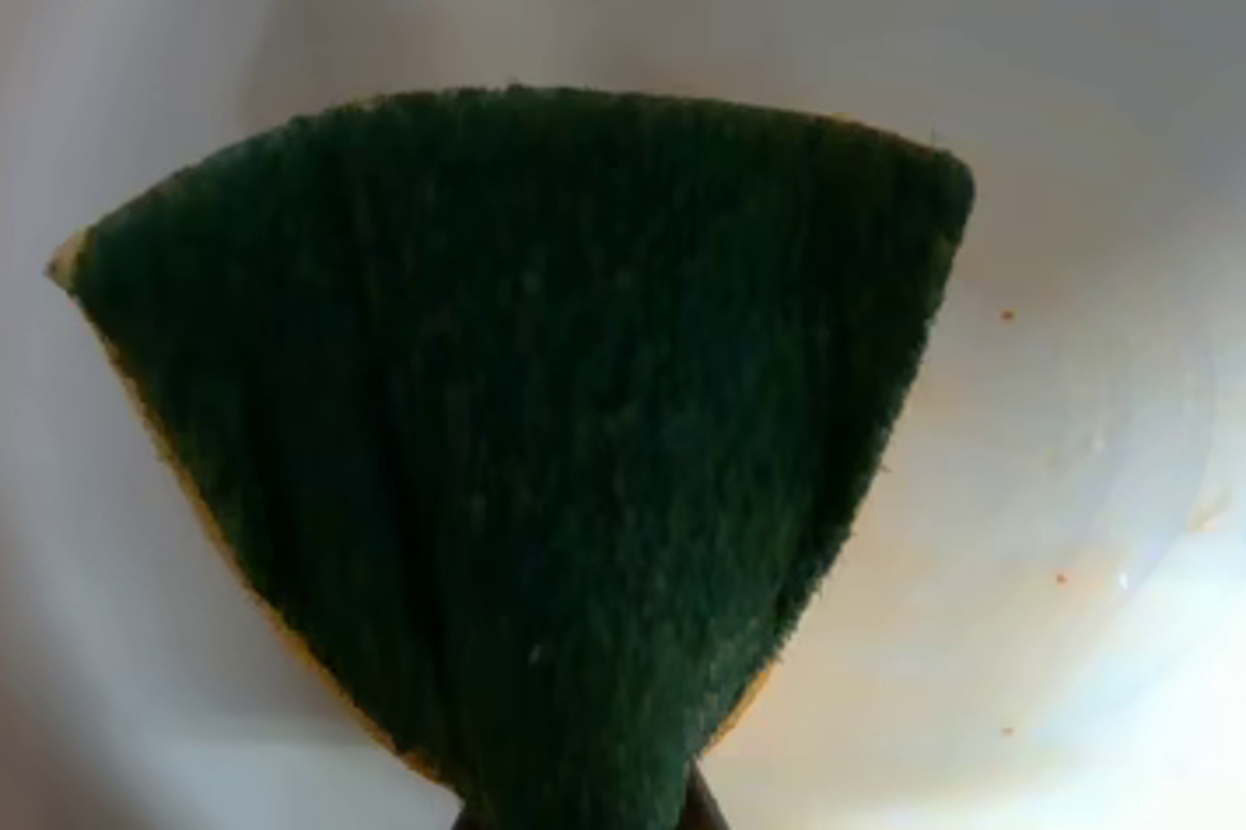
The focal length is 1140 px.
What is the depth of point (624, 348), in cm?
6.4
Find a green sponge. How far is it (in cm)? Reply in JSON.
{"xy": [526, 443], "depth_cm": 6.4}
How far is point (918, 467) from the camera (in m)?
0.101
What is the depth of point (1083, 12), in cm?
9.9
